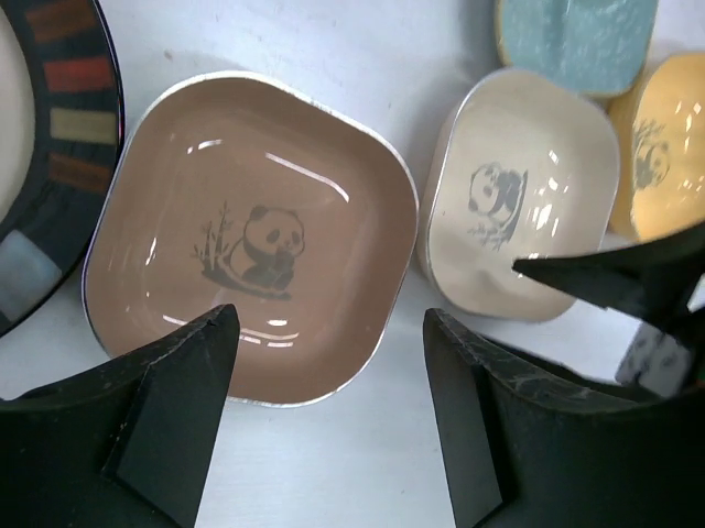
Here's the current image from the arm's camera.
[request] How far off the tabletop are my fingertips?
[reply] 96 millimetres
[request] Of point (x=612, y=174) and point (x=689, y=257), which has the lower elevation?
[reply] Point (x=612, y=174)
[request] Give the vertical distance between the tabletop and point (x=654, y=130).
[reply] 0 millimetres
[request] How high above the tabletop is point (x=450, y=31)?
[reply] 0 millimetres
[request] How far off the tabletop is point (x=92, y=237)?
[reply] 29 millimetres
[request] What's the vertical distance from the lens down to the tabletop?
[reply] 229 millimetres
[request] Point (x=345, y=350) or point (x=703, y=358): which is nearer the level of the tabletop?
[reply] Point (x=345, y=350)
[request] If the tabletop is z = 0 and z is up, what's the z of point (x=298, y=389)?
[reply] 27 millimetres
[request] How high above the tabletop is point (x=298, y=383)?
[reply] 22 millimetres
